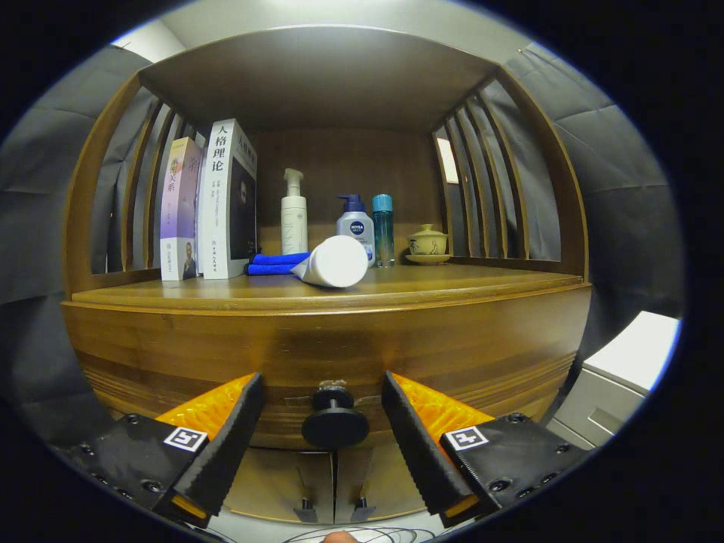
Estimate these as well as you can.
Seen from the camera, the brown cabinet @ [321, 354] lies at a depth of 138 mm.
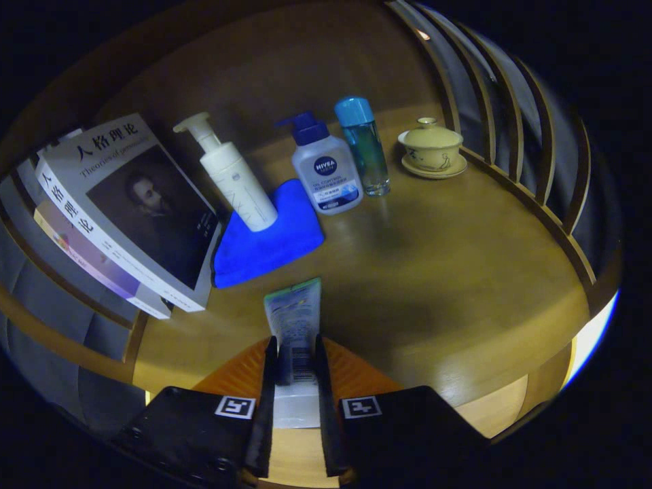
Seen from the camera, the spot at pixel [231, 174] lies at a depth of 216 mm.
